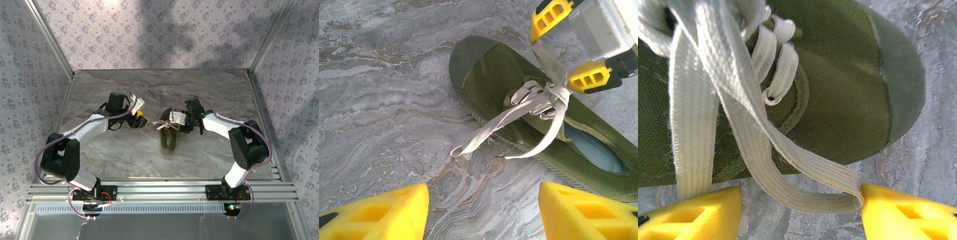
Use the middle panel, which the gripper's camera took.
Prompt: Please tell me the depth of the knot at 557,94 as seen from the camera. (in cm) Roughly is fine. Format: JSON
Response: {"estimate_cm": 16}

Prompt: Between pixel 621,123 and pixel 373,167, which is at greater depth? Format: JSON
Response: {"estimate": "pixel 621,123"}

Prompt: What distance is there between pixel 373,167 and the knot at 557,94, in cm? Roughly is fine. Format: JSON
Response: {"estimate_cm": 19}

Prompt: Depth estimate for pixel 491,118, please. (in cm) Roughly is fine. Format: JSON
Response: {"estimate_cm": 20}

